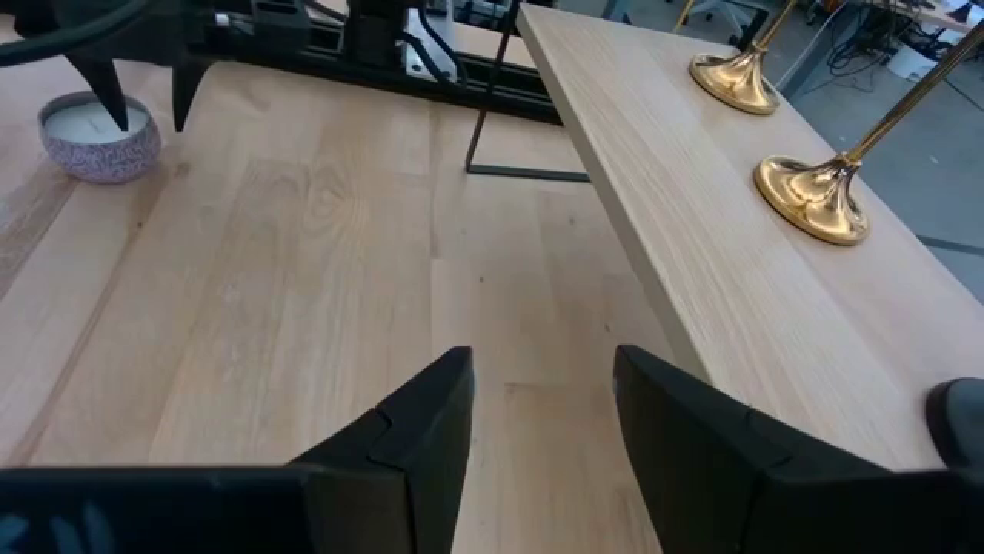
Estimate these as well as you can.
By how much, and which way, is the small speckled white bowl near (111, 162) off to the side of the gripper (mm)? A rough figure will do. Say it as you would aloud.
Two hundred sixty-one millimetres left
Forward distance along the gripper's pointing direction, fingertips to the small speckled white bowl (mm)? A rough figure will do. Say it as you would aloud.
Two hundred thirty-one millimetres
Measure how far the small speckled white bowl sits above or below the gripper's centerline in the wrist view. [mm] A rough figure will do. Say it as you would aloud.
Fourteen millimetres up
